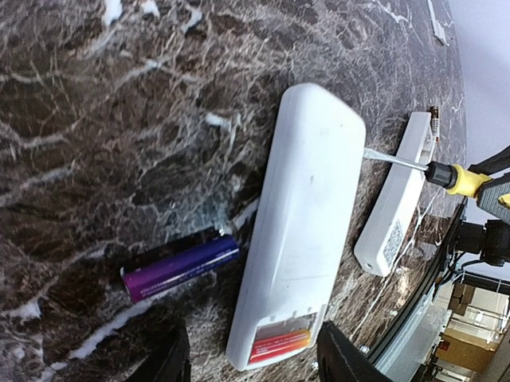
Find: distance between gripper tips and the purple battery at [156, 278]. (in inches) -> 1.7 in
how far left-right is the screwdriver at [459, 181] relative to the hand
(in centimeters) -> 12.4 cm right
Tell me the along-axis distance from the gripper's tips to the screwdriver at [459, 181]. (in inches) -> 2.4 in
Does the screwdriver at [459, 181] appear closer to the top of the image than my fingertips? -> yes
